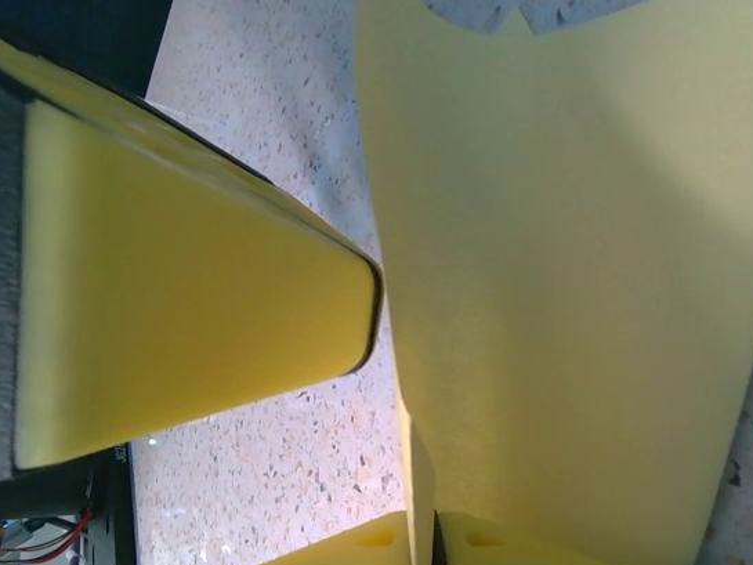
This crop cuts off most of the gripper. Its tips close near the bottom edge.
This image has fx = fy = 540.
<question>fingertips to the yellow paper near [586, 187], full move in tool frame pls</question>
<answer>2.9 cm right / 5.3 cm up / 3.2 cm forward.</answer>
